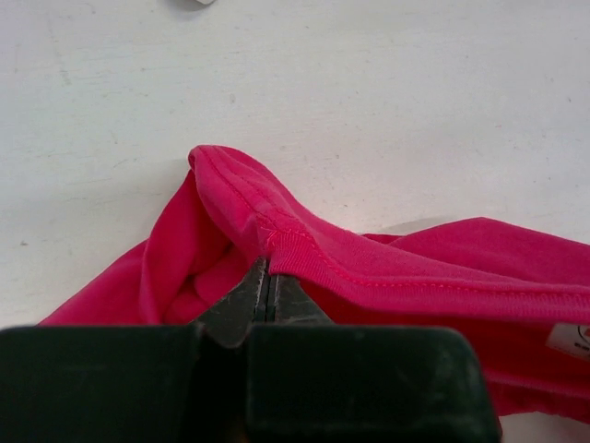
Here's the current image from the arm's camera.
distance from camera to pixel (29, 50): 10.3 inches
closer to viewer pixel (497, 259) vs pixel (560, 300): Pixel (560, 300)
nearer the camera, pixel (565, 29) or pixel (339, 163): Pixel (339, 163)
